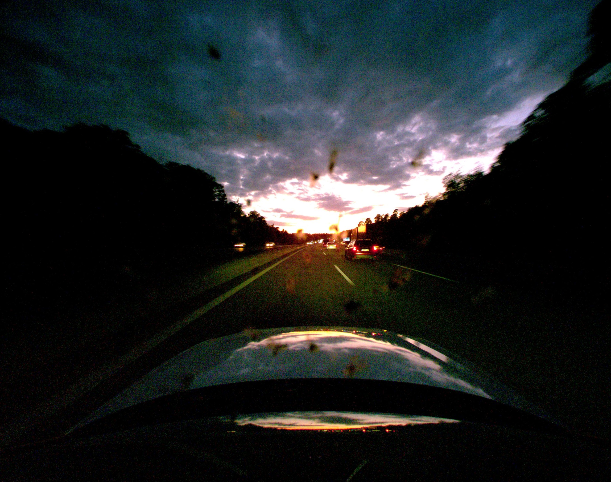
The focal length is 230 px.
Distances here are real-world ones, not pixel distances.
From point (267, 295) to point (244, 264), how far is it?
576cm

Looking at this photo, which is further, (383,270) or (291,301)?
(383,270)

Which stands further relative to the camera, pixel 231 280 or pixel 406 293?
pixel 231 280

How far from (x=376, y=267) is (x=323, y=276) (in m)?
4.33

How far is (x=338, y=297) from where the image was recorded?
6.28m

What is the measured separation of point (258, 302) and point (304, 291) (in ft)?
5.39

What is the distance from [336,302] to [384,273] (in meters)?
5.51

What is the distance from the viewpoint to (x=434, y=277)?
30.4 ft

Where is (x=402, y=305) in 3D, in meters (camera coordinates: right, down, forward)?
(2.18, 1.53, 5.37)

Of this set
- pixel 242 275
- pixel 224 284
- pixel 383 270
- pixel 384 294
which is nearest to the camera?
pixel 384 294

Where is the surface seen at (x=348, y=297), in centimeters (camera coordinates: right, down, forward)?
(104, 155, 621)

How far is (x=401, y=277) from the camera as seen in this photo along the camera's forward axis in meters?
9.36

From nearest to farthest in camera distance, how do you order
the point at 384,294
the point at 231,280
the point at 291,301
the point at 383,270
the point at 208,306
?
the point at 208,306 → the point at 291,301 → the point at 384,294 → the point at 231,280 → the point at 383,270

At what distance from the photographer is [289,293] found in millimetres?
6772

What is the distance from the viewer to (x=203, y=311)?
201 inches

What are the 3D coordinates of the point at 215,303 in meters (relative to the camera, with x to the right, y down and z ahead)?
(-2.38, 1.60, 5.78)

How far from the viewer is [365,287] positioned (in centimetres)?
765

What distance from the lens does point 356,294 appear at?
21.4 feet

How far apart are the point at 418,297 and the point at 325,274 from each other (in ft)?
16.2

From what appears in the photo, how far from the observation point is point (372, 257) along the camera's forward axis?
48.4 feet

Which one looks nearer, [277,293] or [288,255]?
[277,293]

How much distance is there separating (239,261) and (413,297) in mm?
8113

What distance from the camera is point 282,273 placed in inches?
443
